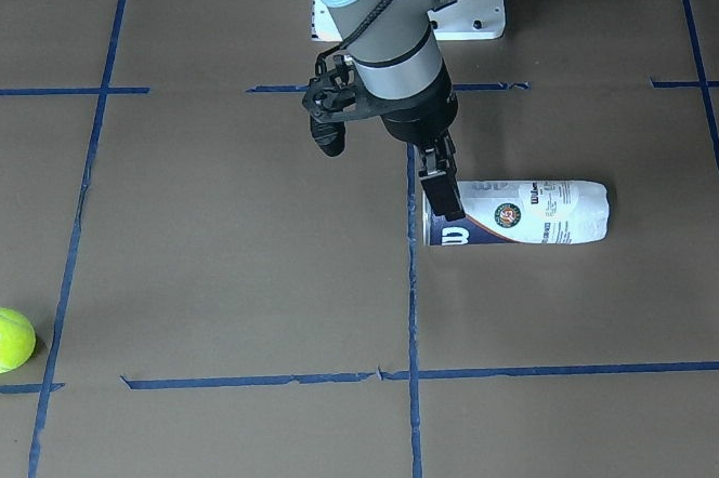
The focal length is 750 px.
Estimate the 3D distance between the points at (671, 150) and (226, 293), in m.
0.585
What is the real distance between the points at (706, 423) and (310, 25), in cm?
72.5
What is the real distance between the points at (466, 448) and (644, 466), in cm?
19.4
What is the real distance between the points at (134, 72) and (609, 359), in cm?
71.1
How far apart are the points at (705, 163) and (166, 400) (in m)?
0.711
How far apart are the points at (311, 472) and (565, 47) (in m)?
0.654
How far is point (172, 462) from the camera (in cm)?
78.3
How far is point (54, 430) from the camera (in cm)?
79.2
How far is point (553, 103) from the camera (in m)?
0.994
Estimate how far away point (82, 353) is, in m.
0.825
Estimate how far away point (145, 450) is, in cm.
78.5
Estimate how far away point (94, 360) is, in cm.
82.0
